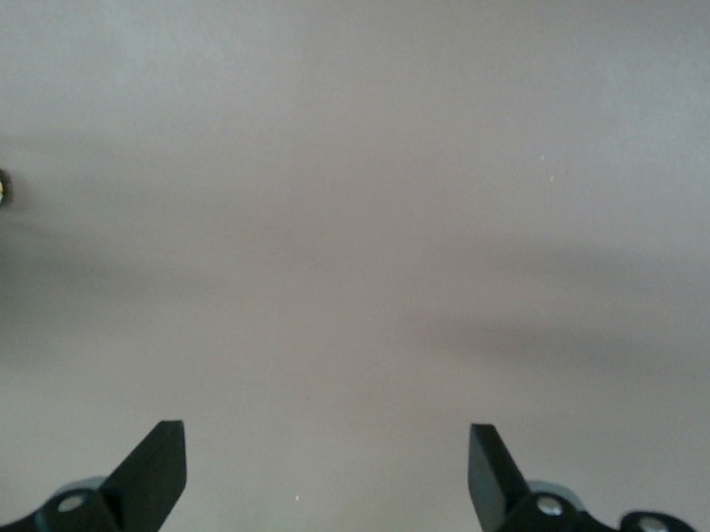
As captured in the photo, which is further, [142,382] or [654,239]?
[142,382]

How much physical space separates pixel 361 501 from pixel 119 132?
1.677ft

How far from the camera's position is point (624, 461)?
0.565 m

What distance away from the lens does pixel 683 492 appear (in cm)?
57.0

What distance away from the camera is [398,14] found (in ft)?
1.484

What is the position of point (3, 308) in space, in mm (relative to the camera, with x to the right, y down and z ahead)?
(-408, 49, 565)

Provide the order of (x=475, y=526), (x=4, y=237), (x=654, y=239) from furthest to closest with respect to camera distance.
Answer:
(x=475, y=526)
(x=4, y=237)
(x=654, y=239)

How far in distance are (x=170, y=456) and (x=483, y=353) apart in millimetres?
448

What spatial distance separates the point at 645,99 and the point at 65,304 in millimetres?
655

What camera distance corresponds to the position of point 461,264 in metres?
0.516

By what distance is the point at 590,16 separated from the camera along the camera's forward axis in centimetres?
44.2

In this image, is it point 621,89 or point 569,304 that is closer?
point 621,89

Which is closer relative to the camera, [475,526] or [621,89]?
[621,89]

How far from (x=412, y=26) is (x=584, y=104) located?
0.601ft

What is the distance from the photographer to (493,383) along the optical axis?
1.807 feet

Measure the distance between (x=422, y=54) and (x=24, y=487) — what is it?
0.716m

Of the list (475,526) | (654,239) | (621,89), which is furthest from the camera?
(475,526)

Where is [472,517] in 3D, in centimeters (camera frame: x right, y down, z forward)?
(14.6, 31.3, 60.1)

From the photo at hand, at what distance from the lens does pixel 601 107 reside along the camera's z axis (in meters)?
0.463

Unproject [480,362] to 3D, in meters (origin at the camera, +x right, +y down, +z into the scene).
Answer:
(0.141, 0.109, 0.545)

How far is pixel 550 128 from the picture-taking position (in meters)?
0.472

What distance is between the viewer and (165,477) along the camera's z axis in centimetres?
13.8

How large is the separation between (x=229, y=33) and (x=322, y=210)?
19.5 centimetres
